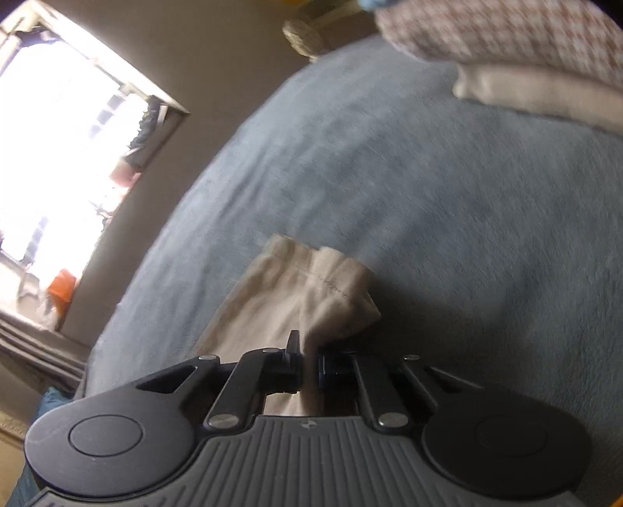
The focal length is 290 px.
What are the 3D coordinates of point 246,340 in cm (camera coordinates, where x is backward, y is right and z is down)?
(-22.5, -5.0, 5.7)

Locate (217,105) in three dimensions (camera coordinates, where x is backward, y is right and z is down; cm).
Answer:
(-113.4, -41.4, -73.2)

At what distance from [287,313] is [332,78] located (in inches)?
17.64

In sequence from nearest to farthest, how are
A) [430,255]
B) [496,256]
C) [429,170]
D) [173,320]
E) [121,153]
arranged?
1. [496,256]
2. [430,255]
3. [429,170]
4. [173,320]
5. [121,153]

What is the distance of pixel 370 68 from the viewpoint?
1.215 ft

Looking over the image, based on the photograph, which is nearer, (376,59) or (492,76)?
(492,76)

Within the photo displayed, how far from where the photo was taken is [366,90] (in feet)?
1.10

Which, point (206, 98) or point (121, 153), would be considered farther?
point (121, 153)

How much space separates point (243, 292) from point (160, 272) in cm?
33.9

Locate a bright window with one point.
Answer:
(46,156)

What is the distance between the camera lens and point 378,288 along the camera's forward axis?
178mm

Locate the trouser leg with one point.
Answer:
(296, 296)

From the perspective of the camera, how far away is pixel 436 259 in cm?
16.0

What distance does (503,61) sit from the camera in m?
0.14

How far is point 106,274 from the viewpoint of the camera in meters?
1.22

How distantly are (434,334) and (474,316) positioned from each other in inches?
0.89

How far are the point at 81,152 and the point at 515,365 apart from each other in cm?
224.3

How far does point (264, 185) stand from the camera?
0.37 meters

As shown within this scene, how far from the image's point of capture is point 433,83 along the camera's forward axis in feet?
0.81
